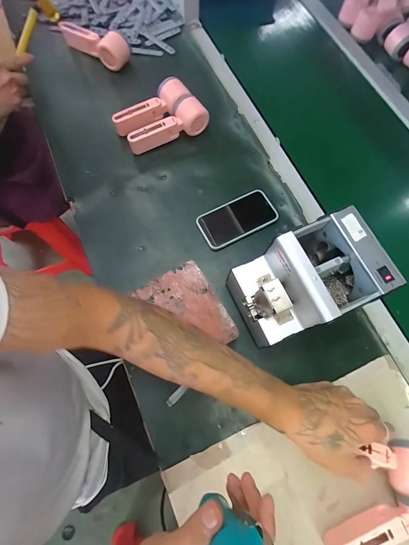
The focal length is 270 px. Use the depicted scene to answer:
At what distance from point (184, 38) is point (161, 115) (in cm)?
25.0

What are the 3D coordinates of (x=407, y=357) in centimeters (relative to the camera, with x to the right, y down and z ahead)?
(33.8, 14.2, 45.6)

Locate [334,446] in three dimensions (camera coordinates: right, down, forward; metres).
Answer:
(0.147, 0.197, 0.309)

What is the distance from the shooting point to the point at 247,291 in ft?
1.326

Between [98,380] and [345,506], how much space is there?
0.443 m

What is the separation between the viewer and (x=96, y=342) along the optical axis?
30.9 centimetres

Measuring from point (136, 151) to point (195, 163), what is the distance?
0.120 m

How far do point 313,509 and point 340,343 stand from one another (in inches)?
9.32

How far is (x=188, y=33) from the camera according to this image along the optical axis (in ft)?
2.119

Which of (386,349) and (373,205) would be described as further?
(373,205)

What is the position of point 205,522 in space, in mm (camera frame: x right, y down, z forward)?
(1, 206, 226)

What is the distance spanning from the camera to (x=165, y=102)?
55.1cm

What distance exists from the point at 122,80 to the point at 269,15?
1.922 ft

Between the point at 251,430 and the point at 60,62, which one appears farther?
the point at 60,62

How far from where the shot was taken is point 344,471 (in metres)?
0.311

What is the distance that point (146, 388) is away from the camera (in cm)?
42.7

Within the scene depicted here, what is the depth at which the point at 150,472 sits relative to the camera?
1.737 ft

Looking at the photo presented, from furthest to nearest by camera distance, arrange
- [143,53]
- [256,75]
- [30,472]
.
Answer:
[256,75] > [143,53] > [30,472]

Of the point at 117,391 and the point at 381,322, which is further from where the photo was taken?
the point at 117,391

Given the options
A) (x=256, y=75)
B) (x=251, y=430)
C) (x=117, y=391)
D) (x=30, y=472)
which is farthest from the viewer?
(x=256, y=75)

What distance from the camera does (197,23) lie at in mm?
633

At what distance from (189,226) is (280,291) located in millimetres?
214

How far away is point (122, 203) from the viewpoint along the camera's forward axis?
1.714 feet
